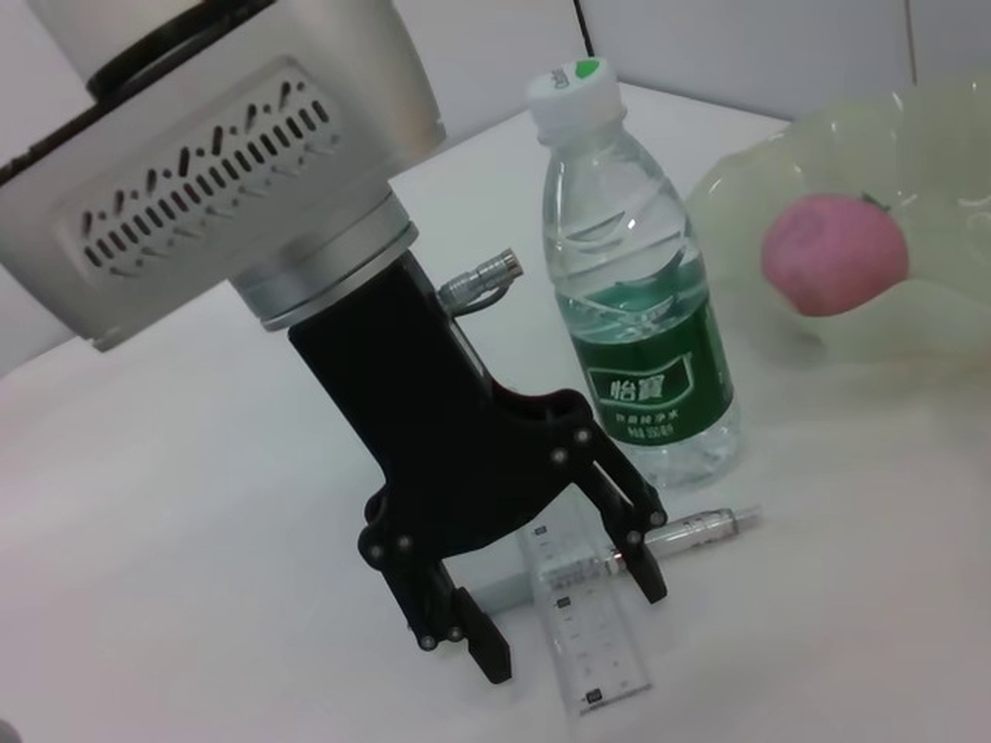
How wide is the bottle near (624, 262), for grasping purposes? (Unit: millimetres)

about 56 mm

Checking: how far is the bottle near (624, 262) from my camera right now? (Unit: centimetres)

about 34.6 cm

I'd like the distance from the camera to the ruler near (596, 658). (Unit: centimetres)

about 34.5 cm

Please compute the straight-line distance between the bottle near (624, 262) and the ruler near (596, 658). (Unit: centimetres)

about 14.6 cm

